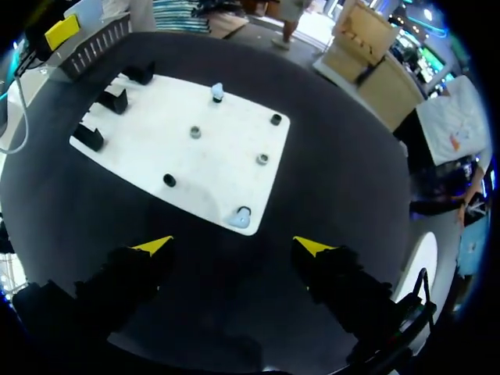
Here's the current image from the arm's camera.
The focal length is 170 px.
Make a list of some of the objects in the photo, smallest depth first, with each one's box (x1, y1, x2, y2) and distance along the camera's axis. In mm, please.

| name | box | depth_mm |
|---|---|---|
| light blue plastic part | [227, 207, 251, 229] | 130 |
| black plastic bracket | [96, 90, 128, 115] | 149 |
| light blue plastic part | [212, 83, 224, 100] | 165 |
| black plastic bracket | [122, 62, 155, 85] | 167 |
| white board | [70, 75, 290, 236] | 172 |
| grey metal ring | [190, 126, 202, 139] | 175 |
| grey metal ring | [256, 154, 269, 166] | 179 |
| black ring | [270, 114, 282, 126] | 190 |
| cardboard box | [322, 43, 368, 83] | 1010 |

